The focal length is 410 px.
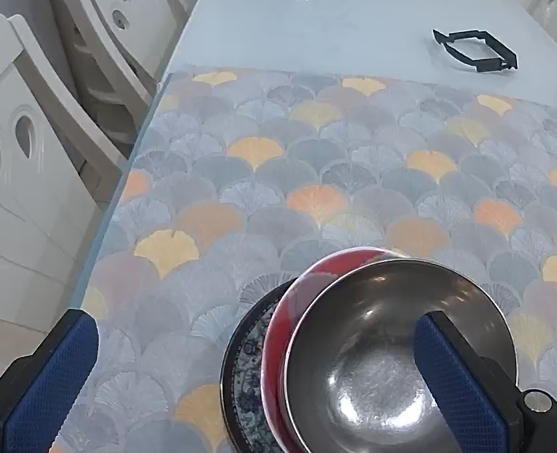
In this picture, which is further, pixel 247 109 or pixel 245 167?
pixel 247 109

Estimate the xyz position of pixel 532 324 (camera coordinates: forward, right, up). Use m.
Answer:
(0.304, 0.226, -0.090)

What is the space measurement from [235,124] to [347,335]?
30.0cm

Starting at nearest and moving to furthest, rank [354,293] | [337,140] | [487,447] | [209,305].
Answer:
[487,447]
[354,293]
[209,305]
[337,140]

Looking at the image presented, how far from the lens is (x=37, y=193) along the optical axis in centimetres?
40.5

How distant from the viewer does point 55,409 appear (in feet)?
0.26

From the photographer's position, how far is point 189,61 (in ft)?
1.76

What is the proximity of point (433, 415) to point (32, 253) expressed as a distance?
41.1 centimetres

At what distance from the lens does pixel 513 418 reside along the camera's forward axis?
0.07 m

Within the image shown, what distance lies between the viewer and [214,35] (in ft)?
1.92

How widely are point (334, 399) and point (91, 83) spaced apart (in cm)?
122.5

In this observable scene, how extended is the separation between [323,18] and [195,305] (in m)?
0.55

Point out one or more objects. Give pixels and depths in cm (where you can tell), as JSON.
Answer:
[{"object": "red dish", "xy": [290, 322]}, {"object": "dark patterned plate", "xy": [247, 395], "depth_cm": 25.0}]

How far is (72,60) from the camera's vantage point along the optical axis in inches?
44.22

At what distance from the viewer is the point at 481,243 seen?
355mm

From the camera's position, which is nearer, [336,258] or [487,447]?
[487,447]

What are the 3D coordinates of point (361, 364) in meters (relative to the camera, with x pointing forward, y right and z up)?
(0.206, 0.045, -0.074)

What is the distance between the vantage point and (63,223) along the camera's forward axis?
1.455 ft
